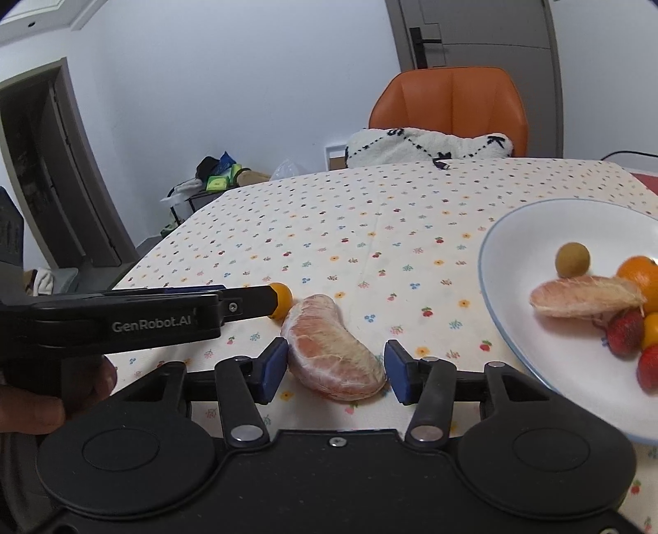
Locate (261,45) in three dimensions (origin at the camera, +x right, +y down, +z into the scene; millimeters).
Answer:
(-439, -1286, 1362)

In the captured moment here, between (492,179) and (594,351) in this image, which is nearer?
(594,351)

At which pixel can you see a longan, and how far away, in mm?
(572, 259), 161 mm

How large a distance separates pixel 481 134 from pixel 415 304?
29.46 inches

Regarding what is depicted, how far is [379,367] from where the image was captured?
136 millimetres

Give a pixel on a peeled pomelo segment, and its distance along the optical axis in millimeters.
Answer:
(333,353), 129 millimeters

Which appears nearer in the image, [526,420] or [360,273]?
[526,420]

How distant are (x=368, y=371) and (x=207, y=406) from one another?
0.100 metres

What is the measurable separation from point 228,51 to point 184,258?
1735 mm

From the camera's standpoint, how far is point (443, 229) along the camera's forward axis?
27.0 cm

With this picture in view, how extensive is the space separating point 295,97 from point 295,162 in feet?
1.335

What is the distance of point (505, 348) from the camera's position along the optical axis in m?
0.153

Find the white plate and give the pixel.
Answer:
(534, 349)

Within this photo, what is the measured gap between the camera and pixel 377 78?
4.538ft

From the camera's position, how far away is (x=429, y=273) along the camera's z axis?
0.223 m

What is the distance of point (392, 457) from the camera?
0.166ft

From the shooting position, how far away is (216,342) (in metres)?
0.211

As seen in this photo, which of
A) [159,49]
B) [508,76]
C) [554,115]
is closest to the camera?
[508,76]

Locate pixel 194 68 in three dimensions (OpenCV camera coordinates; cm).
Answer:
(-91.9, -129.5, 148.2)

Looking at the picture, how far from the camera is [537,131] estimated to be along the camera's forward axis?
1.298 m
